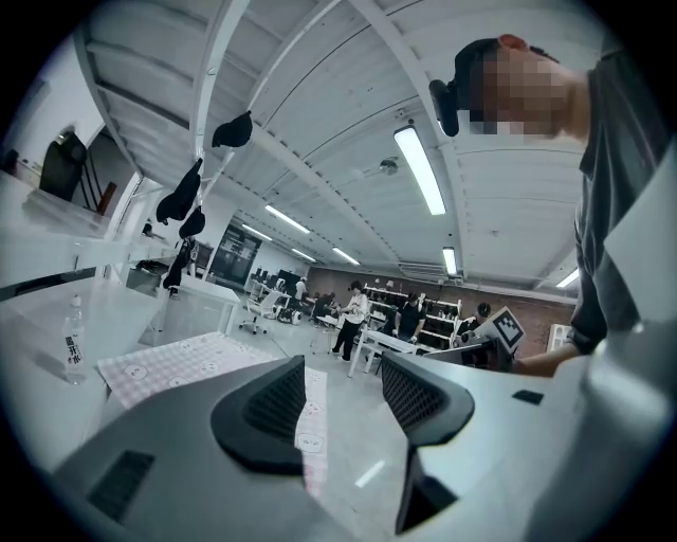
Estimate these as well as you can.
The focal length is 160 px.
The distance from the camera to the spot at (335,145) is one hundred sixty-nine centimetres.
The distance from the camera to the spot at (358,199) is two hundred fifty-eight centimetres.
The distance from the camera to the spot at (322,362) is two hundred thirty-five centimetres.
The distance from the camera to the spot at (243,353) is seventy centimetres.
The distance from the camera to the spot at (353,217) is two hundred ninety-four centimetres.
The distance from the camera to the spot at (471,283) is three hundred thirty-five centimetres.
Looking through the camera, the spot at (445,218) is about two hundred eighteen centimetres away.
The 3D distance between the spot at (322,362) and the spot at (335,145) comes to three hundred eleven centimetres.
